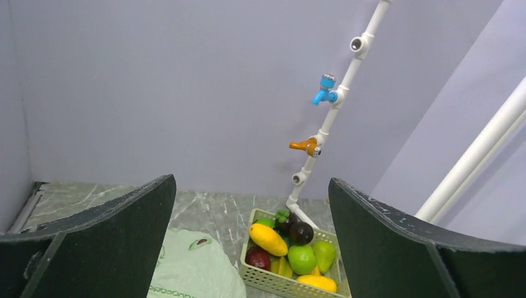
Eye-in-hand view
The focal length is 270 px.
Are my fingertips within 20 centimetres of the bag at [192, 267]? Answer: no
